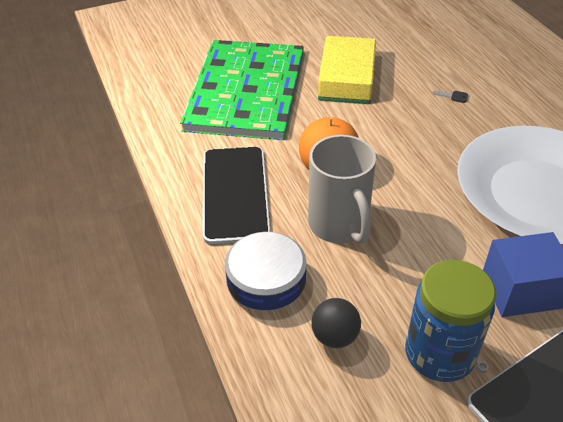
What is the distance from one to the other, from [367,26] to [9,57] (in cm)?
175.4

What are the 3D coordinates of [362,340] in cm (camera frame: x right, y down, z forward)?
(8.0, 12.9, 67.1)

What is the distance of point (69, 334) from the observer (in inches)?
62.82

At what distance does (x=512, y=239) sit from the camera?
687 mm

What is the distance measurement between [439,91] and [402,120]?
0.09 m

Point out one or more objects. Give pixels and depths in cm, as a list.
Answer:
- ball (336, 323): 63.4 cm
- mug (340, 193): 70.3 cm

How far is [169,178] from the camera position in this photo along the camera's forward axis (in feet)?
2.75

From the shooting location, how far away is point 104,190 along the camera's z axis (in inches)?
76.02

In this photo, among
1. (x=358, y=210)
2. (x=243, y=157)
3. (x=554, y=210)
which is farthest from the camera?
(x=243, y=157)

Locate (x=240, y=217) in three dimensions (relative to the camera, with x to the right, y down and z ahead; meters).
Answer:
(-0.047, 0.008, 0.779)

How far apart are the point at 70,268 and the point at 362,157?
1195 millimetres

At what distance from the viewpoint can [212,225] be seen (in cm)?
77.1

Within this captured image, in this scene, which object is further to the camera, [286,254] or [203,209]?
[203,209]

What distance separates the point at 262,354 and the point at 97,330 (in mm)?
1039

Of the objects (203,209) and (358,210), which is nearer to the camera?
(358,210)

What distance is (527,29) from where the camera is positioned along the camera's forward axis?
3.486 feet

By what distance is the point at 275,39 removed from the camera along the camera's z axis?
1053 mm

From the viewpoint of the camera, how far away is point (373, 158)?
70.9 cm
